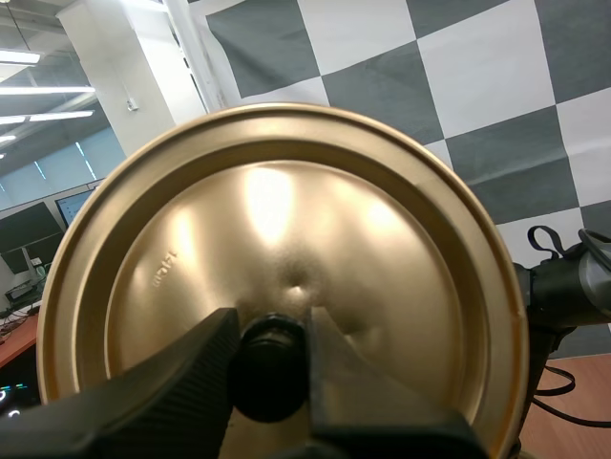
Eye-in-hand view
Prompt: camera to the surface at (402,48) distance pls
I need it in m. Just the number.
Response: 0.578

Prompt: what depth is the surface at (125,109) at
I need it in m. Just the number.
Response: 4.342

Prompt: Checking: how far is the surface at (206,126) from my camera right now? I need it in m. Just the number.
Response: 0.150

